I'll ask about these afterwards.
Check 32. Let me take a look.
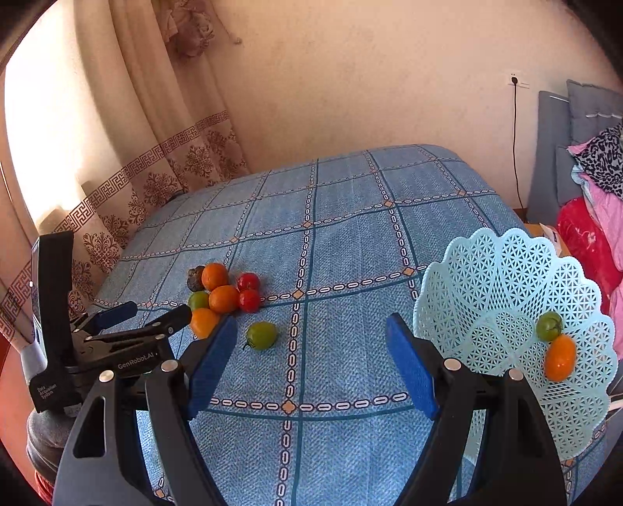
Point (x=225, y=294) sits 26.4 cm from the camera.
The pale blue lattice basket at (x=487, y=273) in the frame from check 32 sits 18.4 cm from the camera.
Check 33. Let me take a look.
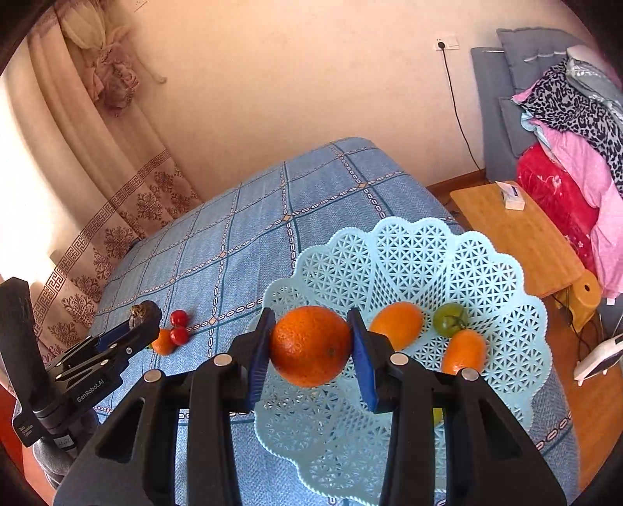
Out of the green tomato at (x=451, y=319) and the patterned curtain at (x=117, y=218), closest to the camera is the green tomato.
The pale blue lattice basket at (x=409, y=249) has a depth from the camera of 20.6 cm.
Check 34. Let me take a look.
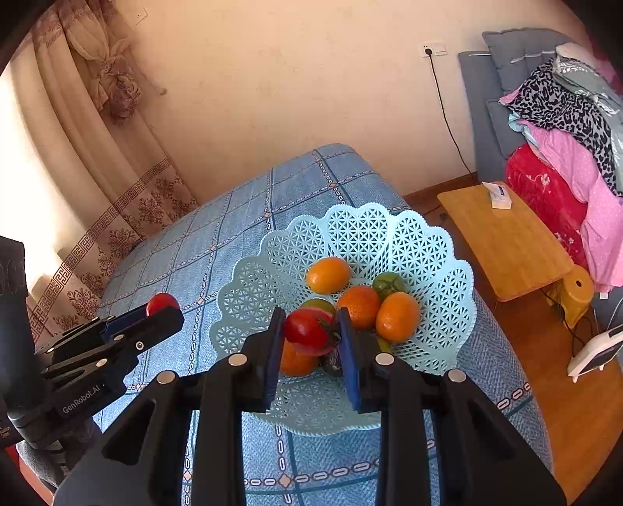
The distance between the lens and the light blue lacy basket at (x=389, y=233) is 23.3 cm.
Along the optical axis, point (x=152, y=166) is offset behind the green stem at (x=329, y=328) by 91.5 cm.
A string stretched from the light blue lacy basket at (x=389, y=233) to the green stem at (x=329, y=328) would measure 15.4 cm.
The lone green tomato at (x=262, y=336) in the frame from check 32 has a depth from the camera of 22.1 cm.
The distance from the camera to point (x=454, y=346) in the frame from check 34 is 12.4 cm.
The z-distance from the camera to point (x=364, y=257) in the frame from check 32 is 28.5 cm.
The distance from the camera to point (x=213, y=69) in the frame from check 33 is 79.1 cm.
